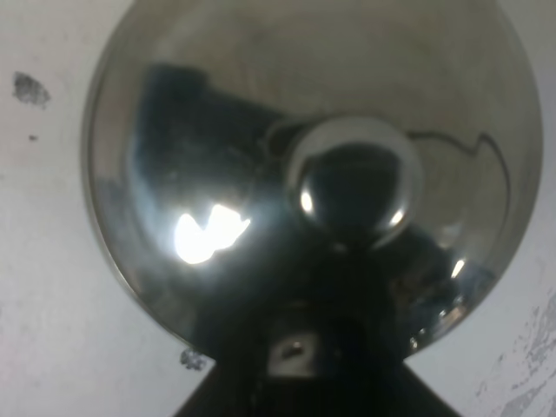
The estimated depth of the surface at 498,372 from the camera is 19.9 centimeters.
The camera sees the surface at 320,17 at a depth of 16.8 centimeters.
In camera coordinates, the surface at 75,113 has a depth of 16.5 centimeters.
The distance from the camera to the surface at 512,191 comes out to 18.5 centimeters.
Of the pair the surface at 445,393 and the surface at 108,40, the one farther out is the surface at 445,393.
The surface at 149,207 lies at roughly 17.0 centimeters from the camera.
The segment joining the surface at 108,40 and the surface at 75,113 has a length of 2.5 centimeters.
